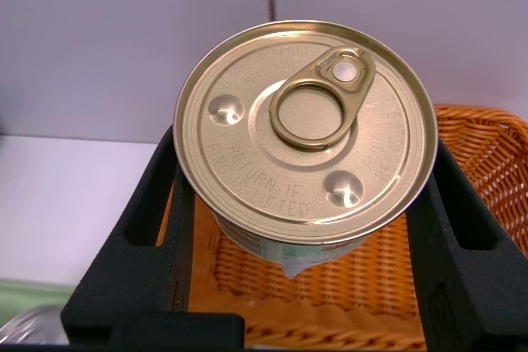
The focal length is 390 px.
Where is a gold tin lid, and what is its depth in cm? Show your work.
Pixel: (306, 127)
Opposite edges: (173, 132), (437, 132)
Span in pixels = 437 - 173 = 264 px
Physical span ~ 6.7 cm
Distance = focal length * physical span / span in pixels = 390 * 6.7 / 264 = 9.9 cm
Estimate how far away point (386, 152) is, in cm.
9.6
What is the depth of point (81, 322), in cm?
6.8
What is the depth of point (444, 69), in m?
0.305
